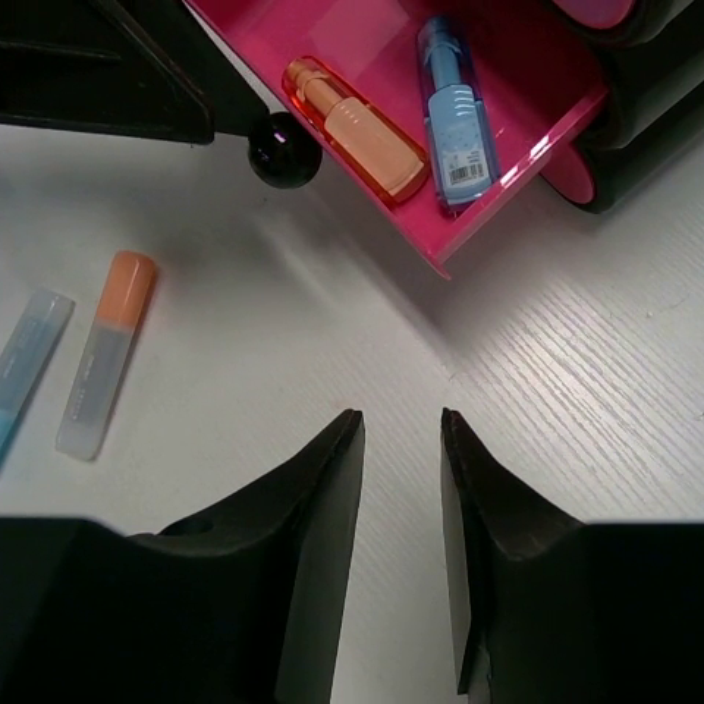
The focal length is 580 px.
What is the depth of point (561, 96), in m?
0.218
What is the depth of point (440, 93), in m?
0.231
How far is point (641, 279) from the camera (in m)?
0.285
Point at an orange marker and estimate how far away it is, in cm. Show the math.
Location: (129, 282)
Edges: (73, 456), (139, 254)
Size in the image = sqrt((139 - 73)^2 + (456 - 254)^2) = 213 px
Actual size: about 11.9 cm
Distance = focal length * actual size / size in the image = 580 * 11.9 / 213 = 32.4 cm
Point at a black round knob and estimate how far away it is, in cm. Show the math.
Location: (283, 150)
Edges: (259, 175), (305, 129)
Size in the image = sqrt((305 - 259)^2 + (175 - 129)^2) = 65 px
Actual size: about 2.7 cm
Distance = focal length * actual size / size in the image = 580 * 2.7 / 65 = 24.1 cm
